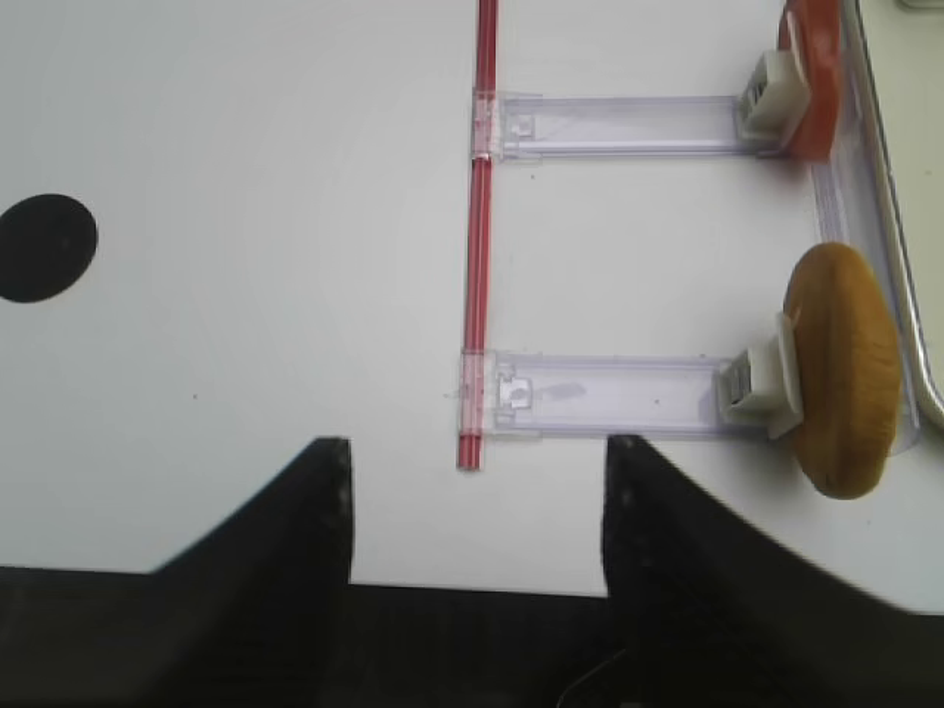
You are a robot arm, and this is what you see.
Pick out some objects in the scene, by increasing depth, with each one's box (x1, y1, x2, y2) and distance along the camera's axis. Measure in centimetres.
1. brown oval bread: [783, 243, 901, 499], 23.1 cm
2. clear plastic rail: [460, 353, 916, 454], 32.3 cm
3. red strip: [457, 0, 497, 471], 35.1 cm
4. black round disc: [0, 195, 97, 302], 36.9 cm
5. beige tray: [844, 0, 944, 426], 37.3 cm
6. clear plastic rail: [473, 93, 779, 161], 37.4 cm

